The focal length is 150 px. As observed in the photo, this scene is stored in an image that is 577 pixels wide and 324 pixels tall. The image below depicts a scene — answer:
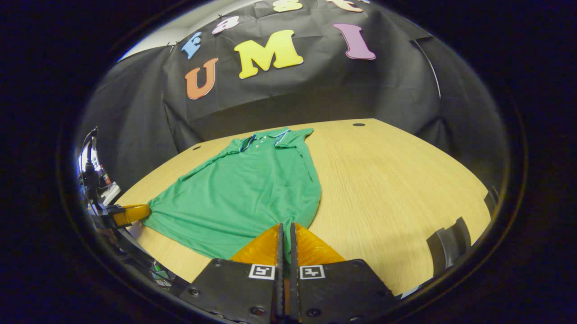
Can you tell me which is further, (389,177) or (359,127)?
(359,127)

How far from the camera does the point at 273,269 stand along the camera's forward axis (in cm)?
6.2

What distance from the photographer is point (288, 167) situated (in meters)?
0.322

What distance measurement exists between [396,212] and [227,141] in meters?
0.717

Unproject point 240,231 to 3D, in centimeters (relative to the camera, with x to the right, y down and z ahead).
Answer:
(-6.8, 10.4, 17.1)

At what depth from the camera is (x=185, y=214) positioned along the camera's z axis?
0.208 metres

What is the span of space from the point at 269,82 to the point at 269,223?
0.697 meters

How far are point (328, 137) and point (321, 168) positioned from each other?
0.207 metres

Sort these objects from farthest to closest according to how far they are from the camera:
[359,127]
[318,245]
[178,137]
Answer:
[178,137] → [359,127] → [318,245]

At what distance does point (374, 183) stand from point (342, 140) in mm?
235

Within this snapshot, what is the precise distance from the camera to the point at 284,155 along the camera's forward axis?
0.381m

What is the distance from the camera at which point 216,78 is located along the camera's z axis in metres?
0.631

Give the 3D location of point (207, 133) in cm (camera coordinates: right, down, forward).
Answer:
(-53.0, -23.6, 79.9)

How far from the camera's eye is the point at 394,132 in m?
0.410

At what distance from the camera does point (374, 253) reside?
10.8 cm

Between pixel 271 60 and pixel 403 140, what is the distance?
2.337ft

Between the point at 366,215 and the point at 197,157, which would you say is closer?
the point at 366,215

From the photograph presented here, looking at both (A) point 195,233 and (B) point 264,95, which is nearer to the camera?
(A) point 195,233

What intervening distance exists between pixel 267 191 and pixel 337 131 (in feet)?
1.280

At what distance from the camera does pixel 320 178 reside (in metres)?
0.260

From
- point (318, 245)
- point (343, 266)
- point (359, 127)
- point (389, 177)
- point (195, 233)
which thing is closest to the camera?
point (343, 266)

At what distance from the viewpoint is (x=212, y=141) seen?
0.780 m

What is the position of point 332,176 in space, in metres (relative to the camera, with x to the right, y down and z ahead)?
(0.080, 0.022, 0.258)
